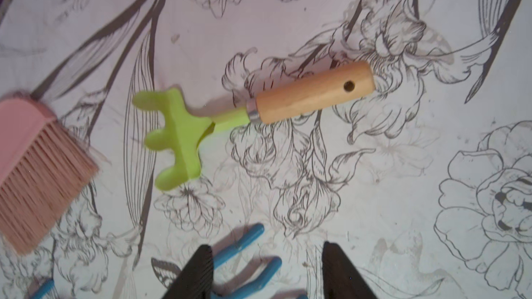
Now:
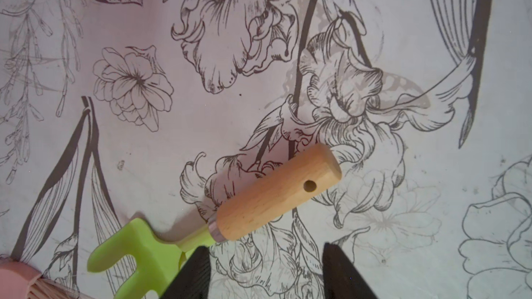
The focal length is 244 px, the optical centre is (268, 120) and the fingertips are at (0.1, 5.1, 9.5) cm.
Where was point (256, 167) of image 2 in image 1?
[298, 74]
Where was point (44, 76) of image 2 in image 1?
out of view
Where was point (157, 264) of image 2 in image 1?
[177, 137]
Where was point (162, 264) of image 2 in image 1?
[182, 138]
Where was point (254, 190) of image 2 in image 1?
[297, 83]
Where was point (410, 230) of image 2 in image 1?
[406, 160]
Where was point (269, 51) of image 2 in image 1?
out of view
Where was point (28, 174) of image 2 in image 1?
[79, 21]
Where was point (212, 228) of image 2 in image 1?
[249, 105]
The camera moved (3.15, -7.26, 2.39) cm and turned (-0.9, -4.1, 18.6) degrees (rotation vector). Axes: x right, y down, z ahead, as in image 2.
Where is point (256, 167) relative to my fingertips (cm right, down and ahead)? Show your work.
Same point in image 1: (298, 74)
Lens distortion: small
Without the rotation = (298, 74) rotated by (0.9, 4.1, -18.6) degrees = (299, 60)
Disparity in y = 60 - 167 = -107 px
Pixels from centre = 60 - 120 = -60 px
Depth = (focal length · move down - pixels from centre · move ahead) / disparity = (244 · (-7.26) - (-60) · 2.39) / (-107) = (-1771.44 - (-143.4)) / (-107) = -1628.04 / (-107) = 15.2 cm
Right of the camera = (x - centre x) · depth / focal length = (256 - 268) · 15.2 / 244 = -0.7 cm
Down from the camera = (y - centre y) · depth / focal length = (167 - 120) · 15.2 / 244 = 2.9 cm
From the fingertips = (right, down, depth) - fingertips = (-0.7, 2.9, 15.2) - (0.1, 5.1, 9.5) = (-0.8, -2.2, 5.7) cm
If I closed now, would that point be between the fingertips? no
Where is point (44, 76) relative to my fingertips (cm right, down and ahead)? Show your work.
Same point in image 1: out of view, so can't triangulate
Estimated depth ≈ 18.7 cm
Right of the camera ≈ -17.2 cm
Down from the camera ≈ -3.1 cm
From the fingertips = (right, down, depth) - fingertips = (-17.2, -3.1, 18.7) - (0.1, 5.1, 9.5) = (-17.3, -8.2, 9.2) cm
If I closed now, would that point be between the fingertips? no
